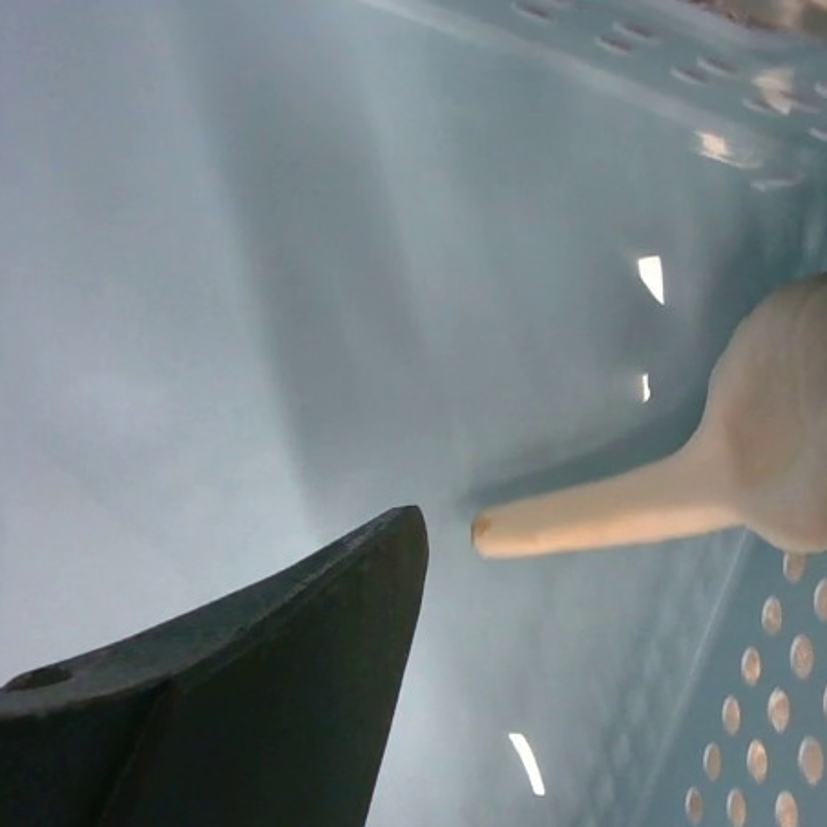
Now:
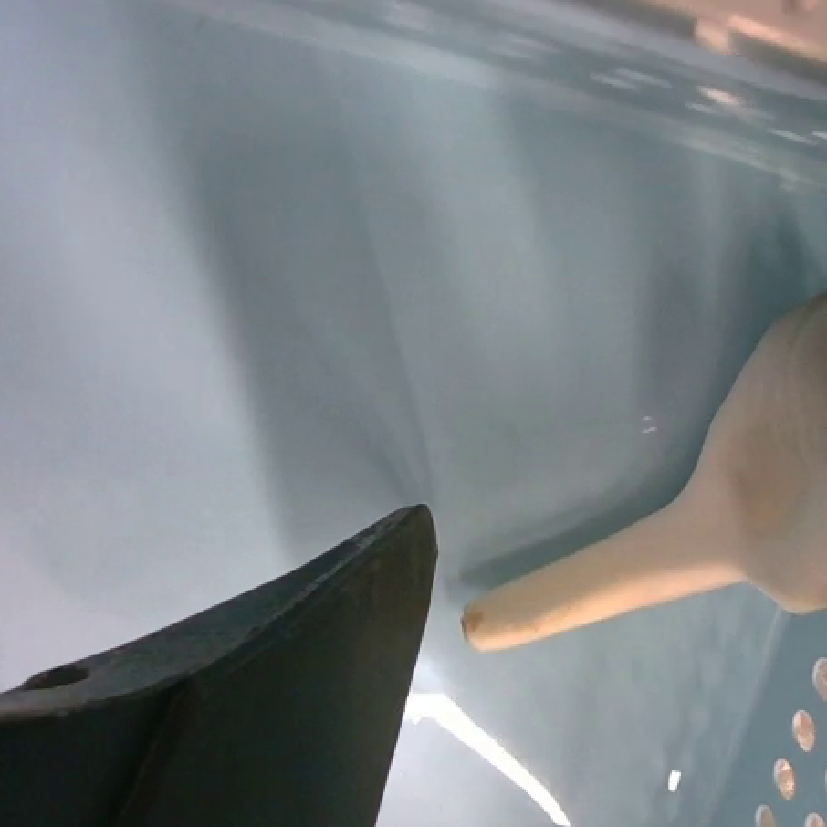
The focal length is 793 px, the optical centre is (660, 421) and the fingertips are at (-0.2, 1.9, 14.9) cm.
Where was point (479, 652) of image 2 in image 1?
[482, 557]
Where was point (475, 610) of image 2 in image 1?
[484, 518]
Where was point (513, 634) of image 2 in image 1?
[515, 544]
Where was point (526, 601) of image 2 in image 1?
[529, 518]
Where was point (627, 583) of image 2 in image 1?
[625, 514]
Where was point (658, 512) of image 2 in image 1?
[660, 460]
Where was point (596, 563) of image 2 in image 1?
[596, 495]
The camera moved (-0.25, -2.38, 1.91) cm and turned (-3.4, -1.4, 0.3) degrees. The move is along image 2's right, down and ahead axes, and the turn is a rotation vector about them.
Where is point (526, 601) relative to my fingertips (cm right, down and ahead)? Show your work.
In image 1: (529, 518)
Lens distortion: small
Without the rotation = (529, 518) rotated by (3.4, 1.4, -0.3) degrees = (550, 471)
Disparity in y = 471 − 601 = -130 px
Pixels from centre = 471 − 421 = 50 px
Depth = (focal length × move down − pixels from centre × move ahead) / disparity = (793 × (-2.38) − 50 × 1.91) / (-130) = (-1887.34 − 95.5) / (-130) = -1982.84 / (-130) = 15.3 cm
Right of the camera = (x − centre x) × depth / focal length = (526 − 660) × 15.3 / 793 = -2.6 cm
Down from the camera = (y − centre y) × depth / focal length = (601 − 421) × 15.3 / 793 = 3.5 cm
Offset = (right, down, depth) − fingertips = (-2.6, 3.5, 15.3) − (-0.2, 1.9, 14.9) = (-2.4, 1.6, 0.4) cm
If I closed now, would that point be between the fingertips? maybe
